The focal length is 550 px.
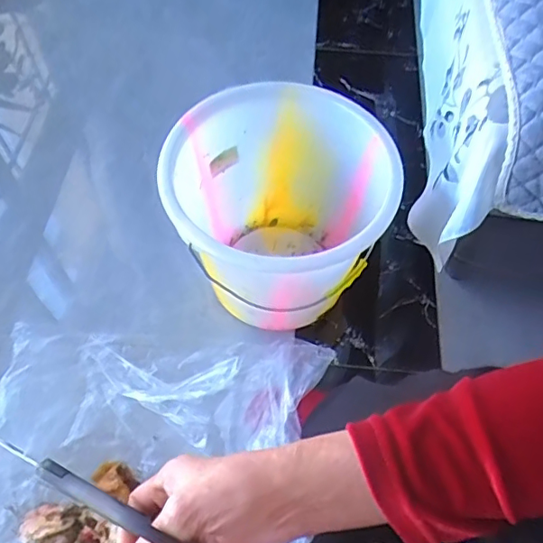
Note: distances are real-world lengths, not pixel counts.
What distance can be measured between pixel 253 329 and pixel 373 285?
16.43 inches

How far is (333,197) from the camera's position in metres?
0.940

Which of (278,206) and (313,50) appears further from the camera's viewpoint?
(313,50)

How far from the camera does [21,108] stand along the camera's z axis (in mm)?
1712

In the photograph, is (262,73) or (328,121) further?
(262,73)

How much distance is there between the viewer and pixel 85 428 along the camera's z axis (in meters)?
0.801

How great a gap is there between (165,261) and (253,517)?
0.671 metres

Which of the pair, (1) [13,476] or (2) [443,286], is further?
(2) [443,286]

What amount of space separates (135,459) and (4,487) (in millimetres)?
187

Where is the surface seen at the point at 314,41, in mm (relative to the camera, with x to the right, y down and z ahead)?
(96, -512, 1219)

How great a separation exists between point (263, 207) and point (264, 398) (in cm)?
34.9

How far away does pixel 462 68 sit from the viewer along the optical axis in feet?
2.371

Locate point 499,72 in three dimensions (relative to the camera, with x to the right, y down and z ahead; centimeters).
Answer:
(26.5, -23.1, 63.6)

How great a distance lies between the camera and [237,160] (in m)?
0.877

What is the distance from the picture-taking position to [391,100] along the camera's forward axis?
1120 mm

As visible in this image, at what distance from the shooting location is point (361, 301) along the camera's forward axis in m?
1.266

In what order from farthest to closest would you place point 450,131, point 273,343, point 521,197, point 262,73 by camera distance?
point 262,73 > point 273,343 > point 450,131 > point 521,197

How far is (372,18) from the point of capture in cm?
121.0

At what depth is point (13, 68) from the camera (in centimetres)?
165.0

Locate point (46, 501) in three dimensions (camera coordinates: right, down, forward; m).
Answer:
(-0.320, 0.327, 0.778)

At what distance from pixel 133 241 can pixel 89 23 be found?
24.34 inches

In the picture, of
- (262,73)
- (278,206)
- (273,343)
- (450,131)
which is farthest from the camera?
(262,73)

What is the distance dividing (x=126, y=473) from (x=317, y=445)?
0.555 m
